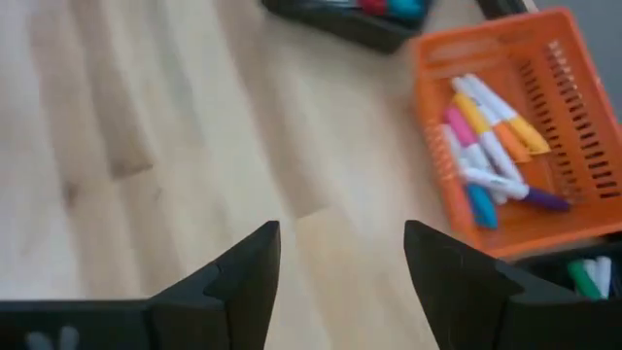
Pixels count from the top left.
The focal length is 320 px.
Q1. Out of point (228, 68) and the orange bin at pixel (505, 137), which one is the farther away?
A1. point (228, 68)

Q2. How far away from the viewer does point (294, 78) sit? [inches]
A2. around 10.8 in

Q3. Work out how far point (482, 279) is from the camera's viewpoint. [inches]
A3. around 2.6 in

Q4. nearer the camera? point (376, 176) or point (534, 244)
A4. point (534, 244)

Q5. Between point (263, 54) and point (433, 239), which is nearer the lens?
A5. point (433, 239)

